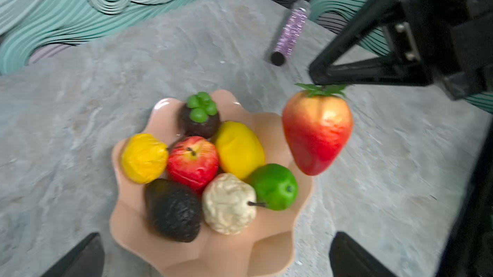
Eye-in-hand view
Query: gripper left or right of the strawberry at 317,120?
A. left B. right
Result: A
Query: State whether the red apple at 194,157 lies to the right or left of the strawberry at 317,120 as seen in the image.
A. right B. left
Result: B
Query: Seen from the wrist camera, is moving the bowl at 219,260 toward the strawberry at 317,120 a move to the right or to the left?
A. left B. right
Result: B
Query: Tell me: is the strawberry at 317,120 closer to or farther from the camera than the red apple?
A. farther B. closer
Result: B
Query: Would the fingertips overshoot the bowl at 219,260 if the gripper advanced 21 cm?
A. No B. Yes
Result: B
